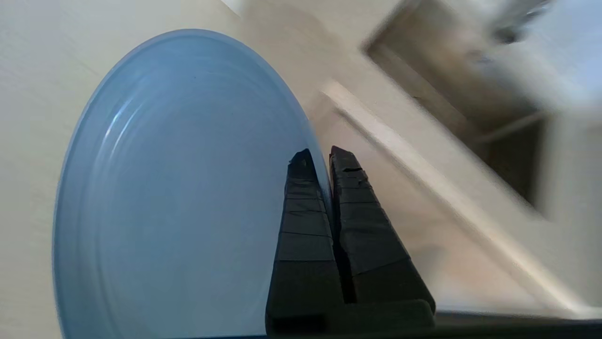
In this image, the depth of the blue plate @ 179,189 is roughly 18.5 cm.
The range from the camera to the point at 317,84 is 51.5 cm.
The depth of the point at 56,133 is 32.1 cm.
From the point at 56,133 to the blue plate @ 179,189 it is 23.8 cm.
